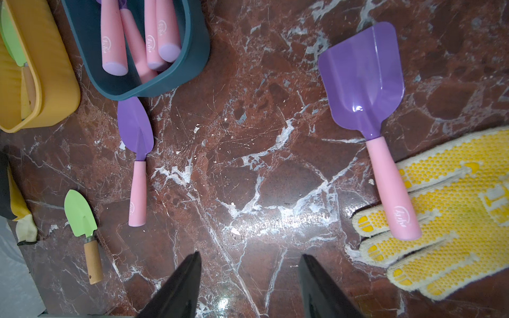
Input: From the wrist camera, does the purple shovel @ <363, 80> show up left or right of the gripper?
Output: Right.
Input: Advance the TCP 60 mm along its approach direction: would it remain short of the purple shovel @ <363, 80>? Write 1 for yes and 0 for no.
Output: 1
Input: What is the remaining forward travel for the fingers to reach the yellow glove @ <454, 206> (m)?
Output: 0.084 m.
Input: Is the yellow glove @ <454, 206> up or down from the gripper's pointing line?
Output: Down.
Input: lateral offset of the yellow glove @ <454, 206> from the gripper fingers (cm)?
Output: Right by 21.2 cm.
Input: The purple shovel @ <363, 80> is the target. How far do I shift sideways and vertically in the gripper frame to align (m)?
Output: Right by 0.119 m and up by 0.074 m.
